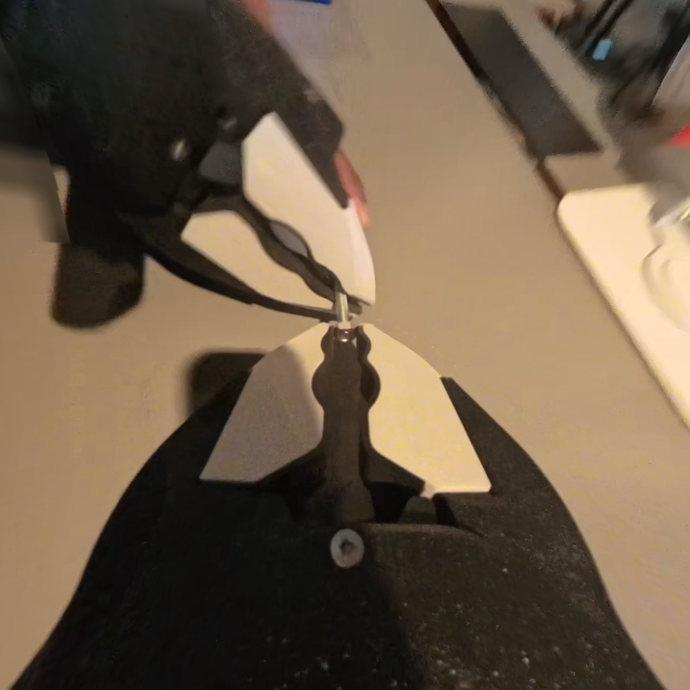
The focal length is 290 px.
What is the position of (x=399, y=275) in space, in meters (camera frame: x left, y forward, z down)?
(-0.037, 0.198, -0.048)

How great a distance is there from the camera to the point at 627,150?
31.8 centimetres

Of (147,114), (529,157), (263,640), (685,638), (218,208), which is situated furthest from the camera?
(529,157)

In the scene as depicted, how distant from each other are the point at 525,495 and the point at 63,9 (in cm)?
16.9

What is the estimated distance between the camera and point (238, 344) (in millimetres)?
161

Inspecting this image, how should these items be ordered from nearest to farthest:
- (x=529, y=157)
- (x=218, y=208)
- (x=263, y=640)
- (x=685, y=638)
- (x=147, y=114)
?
(x=263, y=640)
(x=147, y=114)
(x=218, y=208)
(x=685, y=638)
(x=529, y=157)

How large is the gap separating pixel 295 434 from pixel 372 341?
0.049 meters

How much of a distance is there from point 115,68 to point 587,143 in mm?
412

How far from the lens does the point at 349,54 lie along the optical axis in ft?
0.891

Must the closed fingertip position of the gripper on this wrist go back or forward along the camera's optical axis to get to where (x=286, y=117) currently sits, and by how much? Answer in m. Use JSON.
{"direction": "back", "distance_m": 0.046}

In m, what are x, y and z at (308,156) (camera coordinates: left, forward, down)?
(0.013, 0.105, -0.068)

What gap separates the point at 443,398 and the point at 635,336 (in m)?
0.233

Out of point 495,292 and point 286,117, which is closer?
point 286,117

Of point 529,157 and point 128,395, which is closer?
point 128,395

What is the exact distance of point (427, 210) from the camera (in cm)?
22.5

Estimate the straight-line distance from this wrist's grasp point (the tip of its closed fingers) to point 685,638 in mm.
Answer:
242

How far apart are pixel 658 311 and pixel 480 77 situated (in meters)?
0.299

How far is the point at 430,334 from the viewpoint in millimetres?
187

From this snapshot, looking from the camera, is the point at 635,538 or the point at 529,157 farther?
the point at 529,157

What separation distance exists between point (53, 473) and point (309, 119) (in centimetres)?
17.7

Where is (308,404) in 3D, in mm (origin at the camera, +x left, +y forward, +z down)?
(10, 81, 17)

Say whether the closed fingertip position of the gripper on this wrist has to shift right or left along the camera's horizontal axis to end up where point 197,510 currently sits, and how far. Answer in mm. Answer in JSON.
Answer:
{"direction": "left", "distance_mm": 28}

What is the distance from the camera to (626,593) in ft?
0.503

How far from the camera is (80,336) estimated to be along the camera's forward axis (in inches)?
5.76

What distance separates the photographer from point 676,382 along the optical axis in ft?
0.684

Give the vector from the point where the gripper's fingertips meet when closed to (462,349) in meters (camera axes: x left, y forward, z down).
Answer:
(-0.077, 0.045, 0.014)

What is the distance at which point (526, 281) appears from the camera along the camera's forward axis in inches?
8.63
